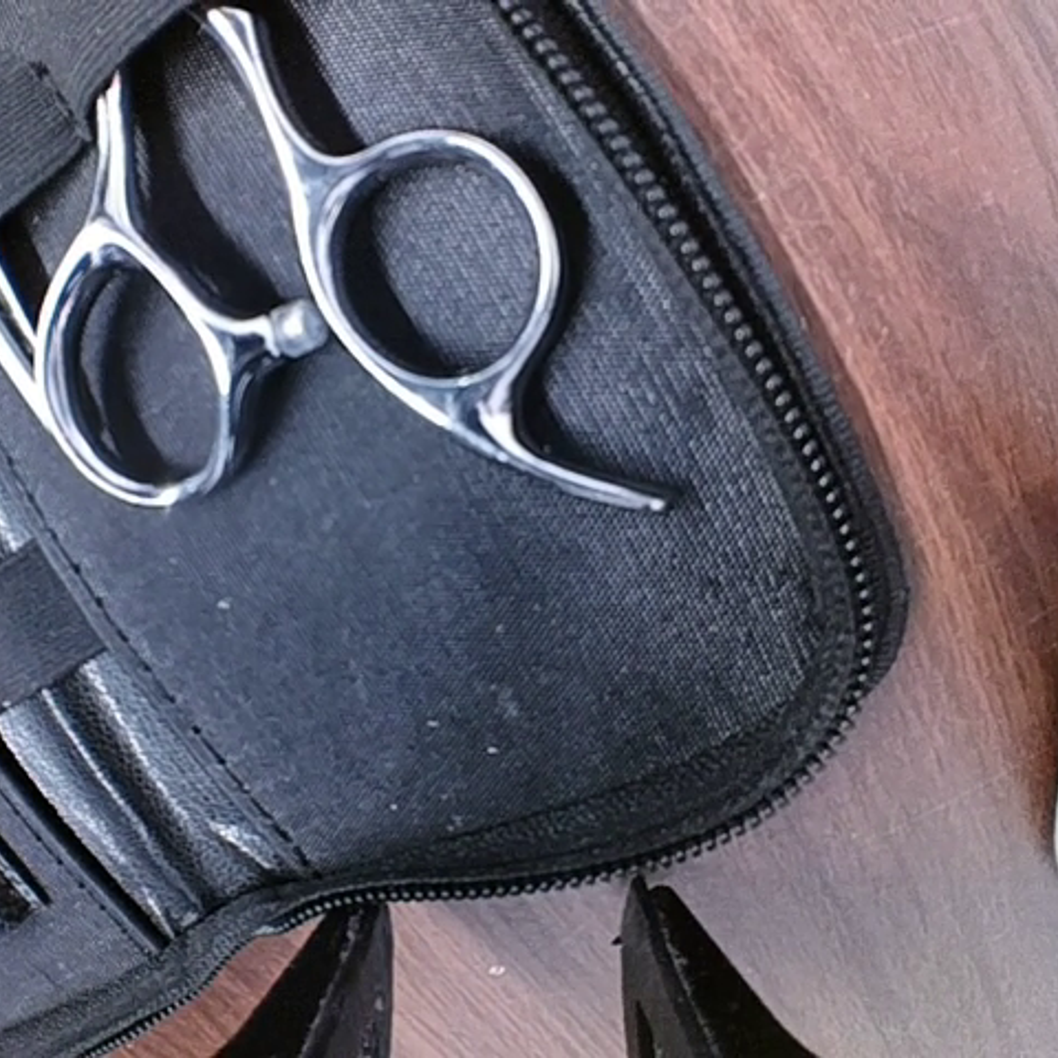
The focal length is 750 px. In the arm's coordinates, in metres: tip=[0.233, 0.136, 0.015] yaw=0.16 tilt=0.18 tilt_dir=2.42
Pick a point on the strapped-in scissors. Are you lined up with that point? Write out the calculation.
Strapped-in scissors: at (474, 406)
Going straight down, the gripper lands at: (512, 884)
Error right in the picture ≈ -0.001 m
Error up in the picture ≈ 0.069 m
Picture right, in the arm's axes = (cos(yaw), sin(yaw)) = (cos(0.16), sin(0.16)) = (0.987, 0.159)
Picture up, in the arm's axes = (-sin(yaw), cos(yaw)) = (-0.159, 0.987)
Move = error right × picture right + error up × picture up = -0.001 × (0.987, 0.159) + 0.069 × (-0.159, 0.987) = (-0.012, 0.068) m
Goal = tip + move = (0.233, 0.136) + (-0.012, 0.068) = (0.221, 0.204) m
Length of the move = √((-0.012)² + 0.068²) = 0.069 m
Lined up (within 0.02 m)? 0.069 ≥ 0.02, so no
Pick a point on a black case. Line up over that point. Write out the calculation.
Black case: at (391, 671)
Going straight down, the gripper lands at: (512, 884)
Error right in the picture ≈ -0.012 m
Error up in the picture ≈ 0.039 m
Picture right, in the arm's axes = (cos(yaw), sin(yaw)) = (cos(0.16), sin(0.16)) = (0.987, 0.159)
Picture up, in the arm's axes = (-sin(yaw), cos(yaw)) = (-0.159, 0.987)
Move = error right × picture right + error up × picture up = -0.012 × (0.987, 0.159) + 0.039 × (-0.159, 0.987) = (-0.018, 0.037) m
Goal = tip + move = (0.233, 0.136) + (-0.018, 0.037) = (0.215, 0.173) m
Length of the move = √((-0.018)² + 0.037²) = 0.041 m
Already lined up (within 0.02 m)? 0.041 ≥ 0.02, so no
